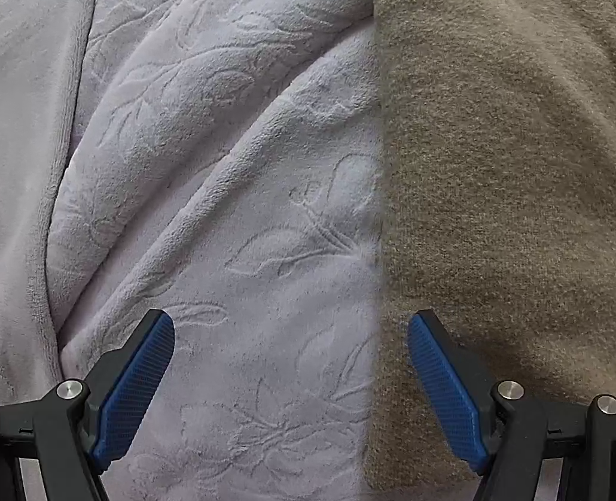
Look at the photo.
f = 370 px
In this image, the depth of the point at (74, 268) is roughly 14.9 cm.
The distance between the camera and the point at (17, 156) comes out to 15.2 cm.
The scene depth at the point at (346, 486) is 15.3 cm.
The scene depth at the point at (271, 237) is 15.3 cm.
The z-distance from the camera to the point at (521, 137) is 13.9 cm.
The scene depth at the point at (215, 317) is 15.4 cm.
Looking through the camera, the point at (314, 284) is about 15.4 cm away.
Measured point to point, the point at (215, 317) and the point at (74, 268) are 7.3 cm apart.
